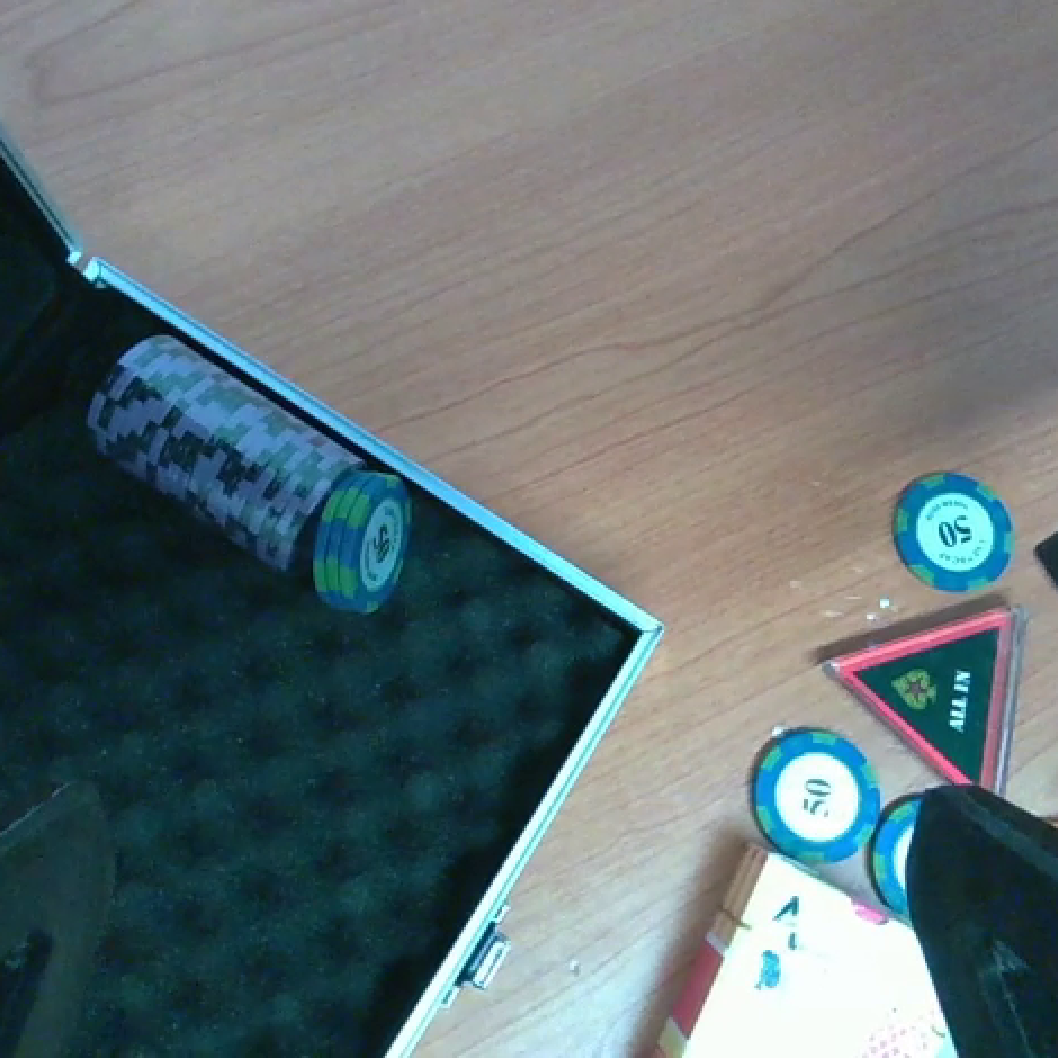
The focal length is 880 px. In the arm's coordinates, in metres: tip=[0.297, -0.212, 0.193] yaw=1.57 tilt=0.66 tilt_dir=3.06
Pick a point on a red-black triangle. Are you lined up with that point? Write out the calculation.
Red-black triangle: pixel (939, 685)
Going straight down, the gripper lands at: (477, 765)
Gap right in the image: about 0.147 m
Gap up in the image: about 0.023 m
Image right, in the arm's axes = (cos(yaw), sin(yaw)) = (cos(1.57), sin(1.57)) = (0.001, 1.000)
Image up, in the arm's axes = (-sin(yaw), cos(yaw)) = (-1.000, 0.001)
Move = gap right * image right + gap up * image up = 0.147 * (0.001, 1.000) + 0.023 * (-1.000, 0.001) = (-0.023, 0.147) m
New position = tip + move = (0.297, -0.212) + (-0.023, 0.147) = (0.274, -0.065) m
Distance to move = sqrt((-0.023)^2 + 0.147^2) = 0.149 m
Lined up (within 0.02 m)? 0.149 >= 0.02, so no
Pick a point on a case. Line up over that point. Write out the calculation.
Case: pixel (334, 786)
Going straight down, the gripper lands at: (477, 765)
Gap right in the image: about -0.041 m
Gap up in the image: about -0.006 m
Image right, in the arm's axes = (cos(yaw), sin(yaw)) = (cos(1.57), sin(1.57)) = (0.001, 1.000)
Image up, in the arm's axes = (-sin(yaw), cos(yaw)) = (-1.000, 0.001)
Move = gap right * image right + gap up * image up = -0.041 * (0.001, 1.000) + (-0.006) * (-1.000, 0.001) = (0.006, -0.041) m
New position = tip + move = (0.297, -0.212) + (0.006, -0.041) = (0.303, -0.253) m
Distance to move = sqrt(0.006^2 + (-0.041)^2) = 0.041 m
Already lined up (within 0.02 m)? 0.041 >= 0.02, so no
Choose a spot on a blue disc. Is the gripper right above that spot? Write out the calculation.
Blue disc: pixel (953, 530)
Going straight down, the gripper lands at: (477, 765)
Gap right in the image: about 0.157 m
Gap up in the image: about 0.074 m
Image right, in the arm's axes = (cos(yaw), sin(yaw)) = (cos(1.57), sin(1.57)) = (0.001, 1.000)
Image up, in the arm's axes = (-sin(yaw), cos(yaw)) = (-1.000, 0.001)
Move = gap right * image right + gap up * image up = 0.157 * (0.001, 1.000) + 0.074 * (-1.000, 0.001) = (-0.074, 0.157) m
New position = tip + move = (0.297, -0.212) + (-0.074, 0.157) = (0.223, -0.055) m
Distance to move = sqrt((-0.074)^2 + 0.157^2) = 0.174 m
Lined up (within 0.02 m)? 0.174 >= 0.02, so no
